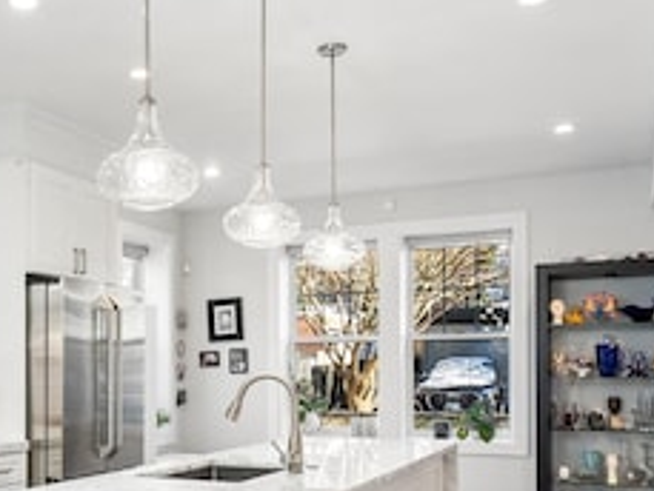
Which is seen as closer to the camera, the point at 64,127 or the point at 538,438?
the point at 64,127

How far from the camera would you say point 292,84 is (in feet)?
15.7

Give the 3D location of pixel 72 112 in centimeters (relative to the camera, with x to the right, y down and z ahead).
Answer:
(-138, -72, 500)

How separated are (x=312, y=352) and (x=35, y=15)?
14.5 feet

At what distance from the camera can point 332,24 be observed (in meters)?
4.05

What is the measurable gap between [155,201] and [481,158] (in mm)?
4108

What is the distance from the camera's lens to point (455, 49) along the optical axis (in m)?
4.51

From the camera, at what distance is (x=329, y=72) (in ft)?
15.3

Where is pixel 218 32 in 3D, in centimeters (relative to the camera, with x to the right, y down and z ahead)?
(-47, -88, 403)

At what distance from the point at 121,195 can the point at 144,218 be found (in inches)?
175

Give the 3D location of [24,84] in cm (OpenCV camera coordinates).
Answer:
(-148, -79, 448)

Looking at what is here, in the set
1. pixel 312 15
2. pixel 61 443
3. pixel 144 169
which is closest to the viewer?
pixel 144 169

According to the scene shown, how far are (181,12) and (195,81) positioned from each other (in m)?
0.89

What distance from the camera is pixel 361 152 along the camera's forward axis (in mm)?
6433

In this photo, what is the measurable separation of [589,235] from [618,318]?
65cm

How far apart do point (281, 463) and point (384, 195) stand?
4.21 meters

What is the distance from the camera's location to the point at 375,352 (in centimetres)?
739

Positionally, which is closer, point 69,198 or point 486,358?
point 69,198

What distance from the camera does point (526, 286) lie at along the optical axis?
23.3ft

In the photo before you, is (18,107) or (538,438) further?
(538,438)

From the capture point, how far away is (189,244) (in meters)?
7.89

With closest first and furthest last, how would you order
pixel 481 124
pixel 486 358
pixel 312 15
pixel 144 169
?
1. pixel 144 169
2. pixel 312 15
3. pixel 481 124
4. pixel 486 358

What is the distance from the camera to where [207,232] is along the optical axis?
309 inches
